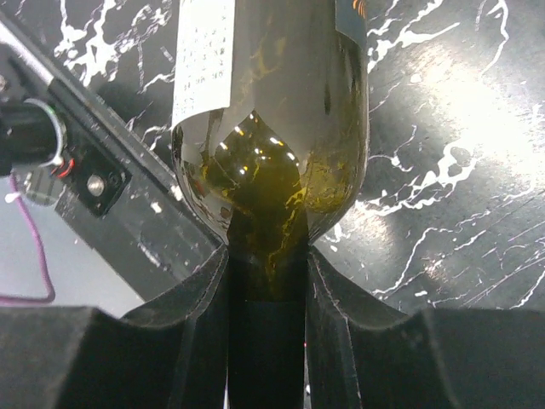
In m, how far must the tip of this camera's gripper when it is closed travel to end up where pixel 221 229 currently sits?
0.037

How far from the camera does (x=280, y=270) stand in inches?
4.57

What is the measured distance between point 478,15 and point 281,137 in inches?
7.59

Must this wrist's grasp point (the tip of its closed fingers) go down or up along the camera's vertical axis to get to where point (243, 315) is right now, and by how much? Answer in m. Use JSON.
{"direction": "down", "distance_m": 0.018}

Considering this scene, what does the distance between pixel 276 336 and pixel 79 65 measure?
1.077ft

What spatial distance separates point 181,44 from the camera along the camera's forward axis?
115 mm

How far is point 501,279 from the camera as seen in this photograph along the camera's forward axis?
0.245 metres

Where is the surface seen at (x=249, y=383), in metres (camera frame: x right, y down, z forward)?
(-0.008, 0.061, 0.116)

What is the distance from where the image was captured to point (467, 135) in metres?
0.227

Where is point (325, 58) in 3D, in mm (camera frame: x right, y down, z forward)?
(16, -46, 103)

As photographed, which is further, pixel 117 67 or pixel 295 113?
pixel 117 67

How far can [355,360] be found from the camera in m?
0.060

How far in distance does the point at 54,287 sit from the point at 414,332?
19.39 inches

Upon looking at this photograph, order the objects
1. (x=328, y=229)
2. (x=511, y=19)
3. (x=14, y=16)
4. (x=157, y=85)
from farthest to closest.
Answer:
1. (x=14, y=16)
2. (x=157, y=85)
3. (x=511, y=19)
4. (x=328, y=229)

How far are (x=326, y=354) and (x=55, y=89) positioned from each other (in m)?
0.375

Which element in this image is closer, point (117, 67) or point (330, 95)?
point (330, 95)

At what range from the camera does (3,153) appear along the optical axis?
0.922 feet

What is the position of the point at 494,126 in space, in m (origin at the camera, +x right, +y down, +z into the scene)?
(0.148, -0.054, 0.220)

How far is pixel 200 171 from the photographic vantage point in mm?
108

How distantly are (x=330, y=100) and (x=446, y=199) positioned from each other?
17.7cm

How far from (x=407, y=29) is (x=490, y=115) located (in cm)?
7.9

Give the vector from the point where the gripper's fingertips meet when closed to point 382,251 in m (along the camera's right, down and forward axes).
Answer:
(0.090, 0.016, 0.120)

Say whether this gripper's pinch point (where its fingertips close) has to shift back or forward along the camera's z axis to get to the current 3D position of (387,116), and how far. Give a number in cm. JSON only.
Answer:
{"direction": "forward", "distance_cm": 9.1}

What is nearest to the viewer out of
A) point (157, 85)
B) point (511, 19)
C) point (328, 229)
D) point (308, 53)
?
point (308, 53)

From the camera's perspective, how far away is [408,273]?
0.875 ft

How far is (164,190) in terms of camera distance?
32.8 cm

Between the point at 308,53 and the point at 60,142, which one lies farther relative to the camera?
the point at 60,142
